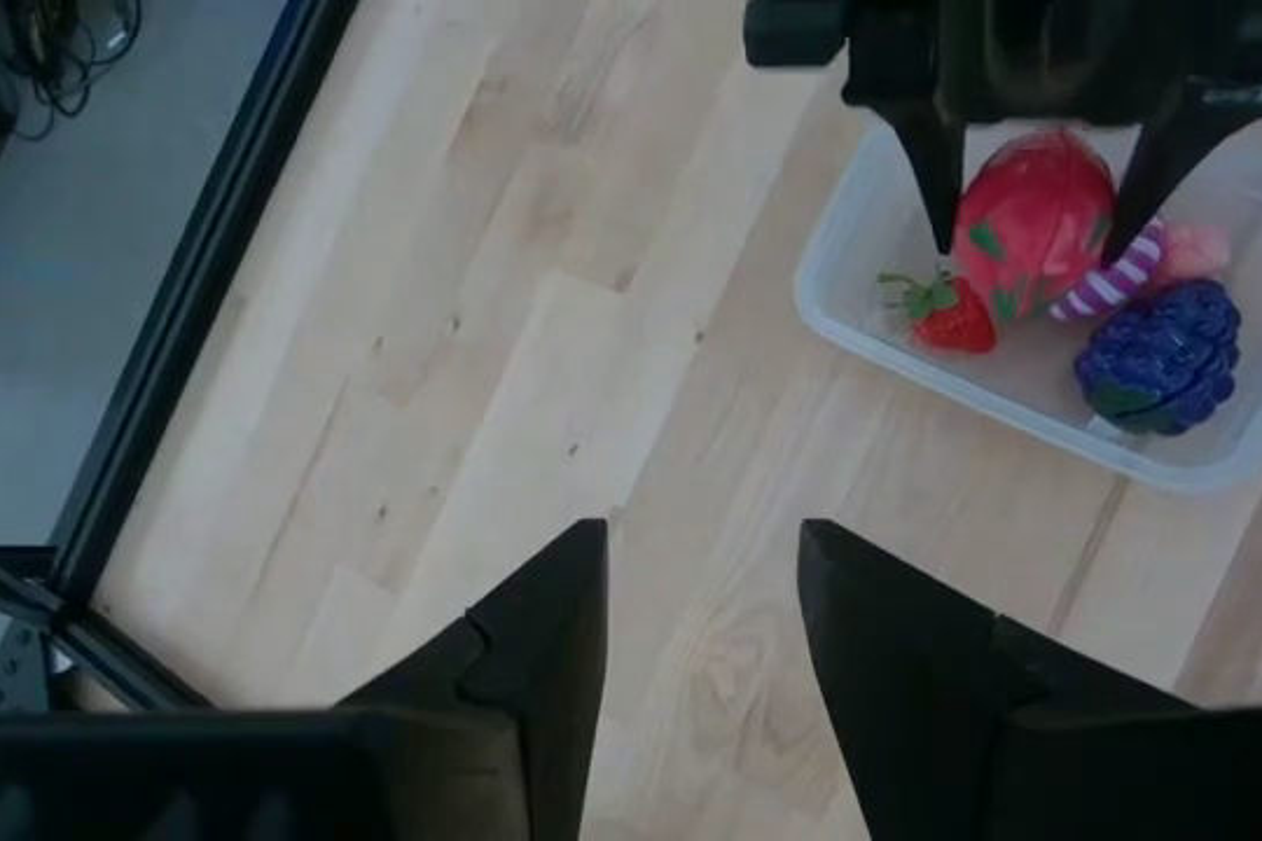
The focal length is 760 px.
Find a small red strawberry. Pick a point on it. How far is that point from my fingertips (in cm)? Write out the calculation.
Where the fingertips would meet: pixel (709, 560), depth ≈ 11.0 cm
Small red strawberry: pixel (942, 304), depth ≈ 30.9 cm
Forward = object depth - fingertip depth = 30.9 - 11.0 = 19.9 cm
Right of the fingertips ≈ 11.4 cm
Down from the fingertips ≈ -6.9 cm
Total distance = √(forward² + right² + down²) = √(19.9² + 11.4² + (-6.9)²) = 23.9 cm
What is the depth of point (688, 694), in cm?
34.9
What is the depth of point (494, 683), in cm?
6.1
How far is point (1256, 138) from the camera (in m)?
0.31
